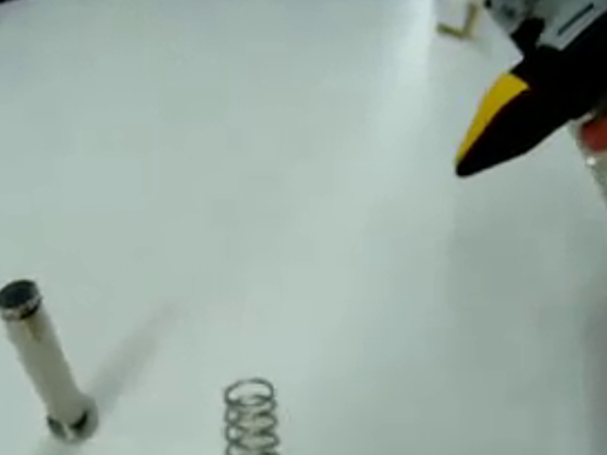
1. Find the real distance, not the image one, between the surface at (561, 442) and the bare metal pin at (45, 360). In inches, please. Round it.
Roughly 7in in a straight line.
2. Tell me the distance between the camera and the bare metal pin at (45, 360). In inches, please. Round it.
It's roughly 4in from the lens.
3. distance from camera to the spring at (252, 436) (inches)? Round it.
That's 5in.
